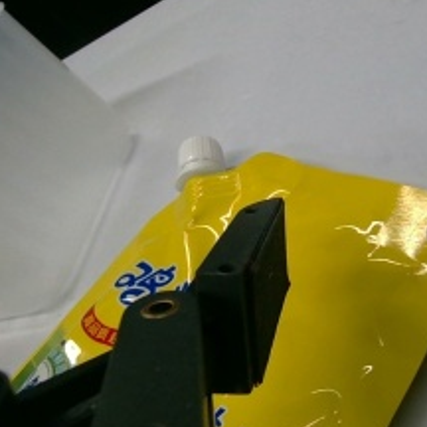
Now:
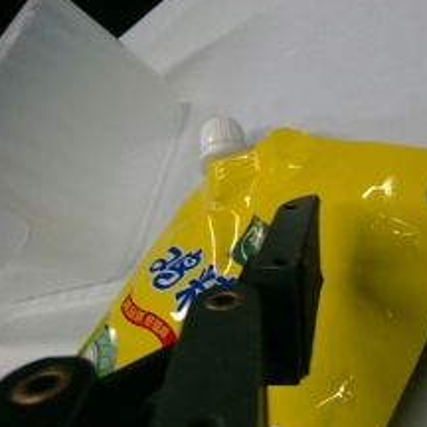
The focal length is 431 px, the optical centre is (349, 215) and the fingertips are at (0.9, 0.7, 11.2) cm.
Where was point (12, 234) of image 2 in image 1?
out of view
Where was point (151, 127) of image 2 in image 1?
[97, 156]
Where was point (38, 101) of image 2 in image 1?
out of view
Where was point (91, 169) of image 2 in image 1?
[30, 194]
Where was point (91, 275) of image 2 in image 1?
[17, 307]
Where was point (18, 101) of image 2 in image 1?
out of view
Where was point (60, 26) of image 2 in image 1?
[9, 51]
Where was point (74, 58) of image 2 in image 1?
[21, 83]
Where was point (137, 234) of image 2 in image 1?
[74, 263]
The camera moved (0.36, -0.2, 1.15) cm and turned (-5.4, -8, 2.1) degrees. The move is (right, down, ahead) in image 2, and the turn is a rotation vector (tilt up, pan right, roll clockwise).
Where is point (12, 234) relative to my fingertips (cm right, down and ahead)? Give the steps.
In image 1: out of view, so can't triangulate
Estimated depth ≈ 23.6 cm
Right of the camera ≈ -18.6 cm
Down from the camera ≈ 1.1 cm
Offset = (right, down, depth) − fingertips = (-18.6, 1.1, 23.6) − (0.9, 0.7, 11.2) = (-19.5, 0.4, 12.4) cm
Would the fingertips close on that exact spot? no
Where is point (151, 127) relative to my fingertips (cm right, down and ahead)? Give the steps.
In image 1: (97, 156)
Lens distortion: small
With the camera's turn undone = (97, 156) rotated by (5.4, 8, -2.1) degrees = (166, 127)
Shift in x = 166 − 151 = 15 px
Pixels from centre = 166 − 349 = -183 px
Depth = (focal length × move right − pixels from centre × move ahead) ÷ shift = (431 × 0.36 − (-183) × 1.15) ÷ 15 = (155.16 − (-210.45)) ÷ 15 = 365.61 ÷ 15 = 24.4 cm
Right of the camera = (x − centre x) × depth ÷ focal length = (151 − 349) × 24.4 ÷ 431 = -11.2 cm
Down from the camera = (y − centre y) × depth ÷ focal length = (127 − 215) × 24.4 ÷ 431 = -5.0 cm
Offset = (right, down, depth) − fingertips = (-11.2, -5.0, 24.4) − (0.9, 0.7, 11.2) = (-12.1, -5.7, 13.2) cm
Would the fingertips close on that exact spot? no
